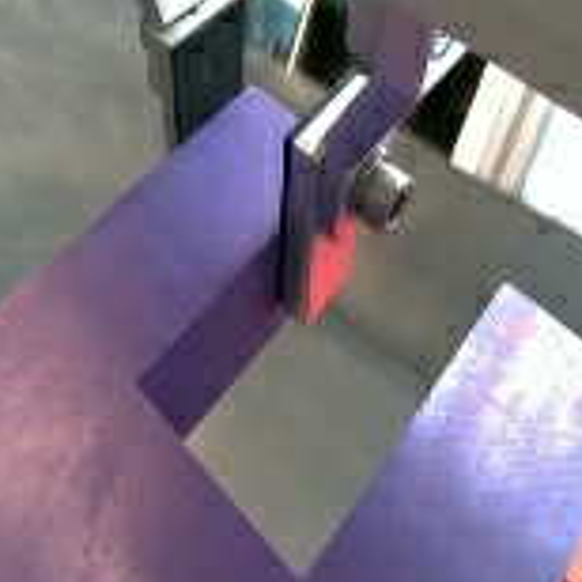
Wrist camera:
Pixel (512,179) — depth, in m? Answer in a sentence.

The range from the camera to pixel (512,179) is 0.599 m.

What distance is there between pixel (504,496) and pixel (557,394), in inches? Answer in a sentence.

The straight-line distance between pixel (504,496) and pixel (557,394) is 1.1 in.

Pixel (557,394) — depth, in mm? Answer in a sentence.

Pixel (557,394) appears at a camera distance of 154 mm.

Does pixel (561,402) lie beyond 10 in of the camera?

no

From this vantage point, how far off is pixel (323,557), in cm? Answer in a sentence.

From the lens, pixel (323,557) is about 12.5 cm away.

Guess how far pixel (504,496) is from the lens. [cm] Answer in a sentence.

Measured from the camera, pixel (504,496) is 13.7 cm away.

